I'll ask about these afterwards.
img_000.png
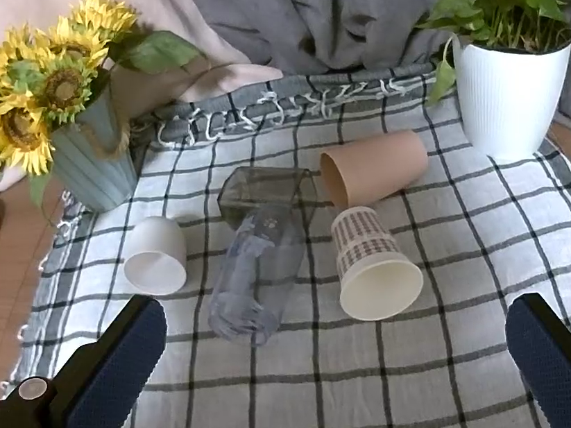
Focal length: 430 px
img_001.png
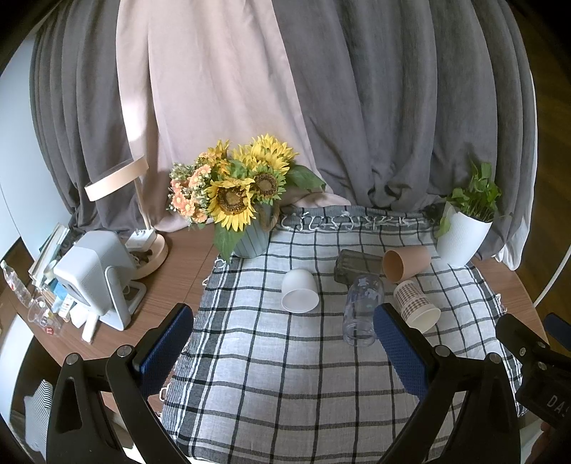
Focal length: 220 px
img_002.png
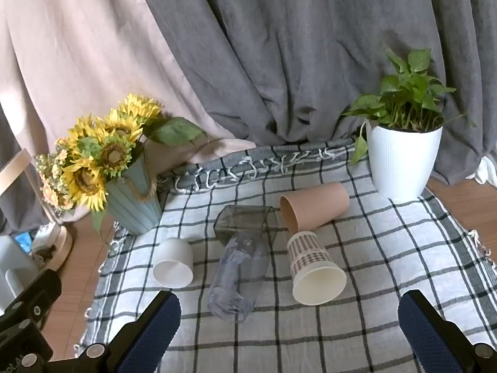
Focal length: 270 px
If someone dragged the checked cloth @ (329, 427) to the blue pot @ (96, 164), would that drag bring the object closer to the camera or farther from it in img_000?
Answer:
farther
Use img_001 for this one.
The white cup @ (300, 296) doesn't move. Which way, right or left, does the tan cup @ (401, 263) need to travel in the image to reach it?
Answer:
left
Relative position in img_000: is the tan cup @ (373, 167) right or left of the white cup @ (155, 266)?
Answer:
right
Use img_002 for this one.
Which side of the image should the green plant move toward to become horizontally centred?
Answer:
left
